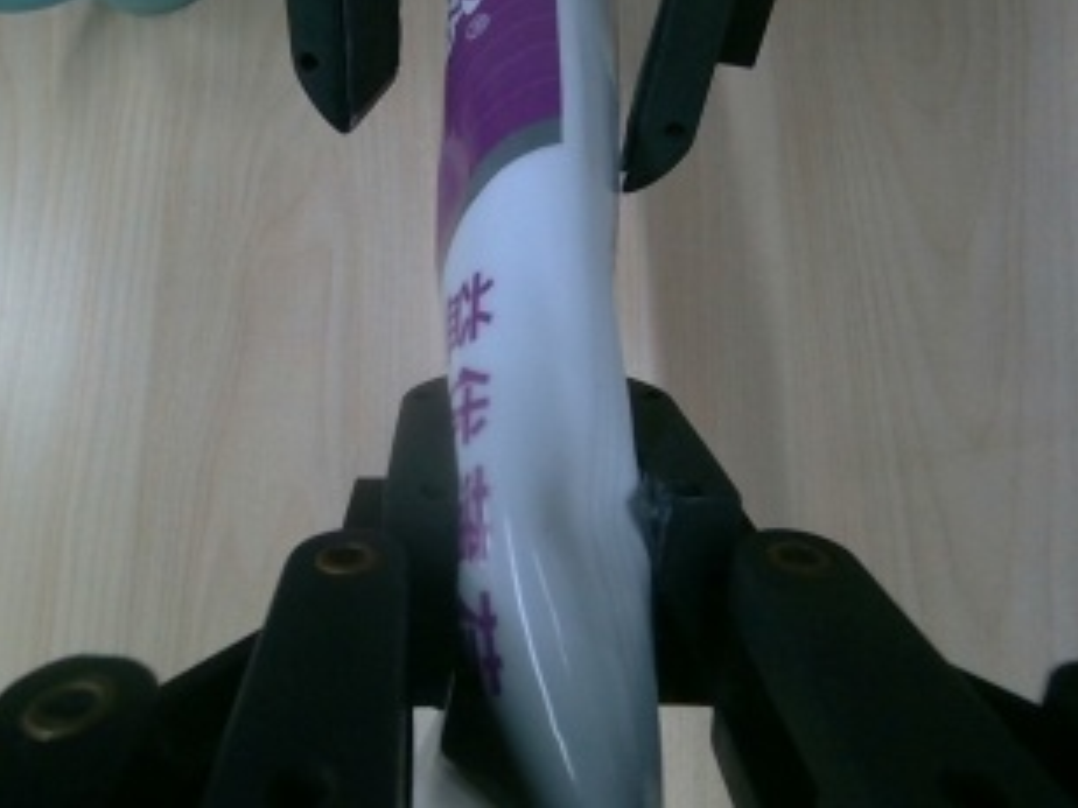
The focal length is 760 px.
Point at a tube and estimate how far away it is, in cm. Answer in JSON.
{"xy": [530, 407], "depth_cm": 7.8}
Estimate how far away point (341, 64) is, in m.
0.115
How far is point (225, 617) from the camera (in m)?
0.214
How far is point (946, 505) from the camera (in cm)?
16.9
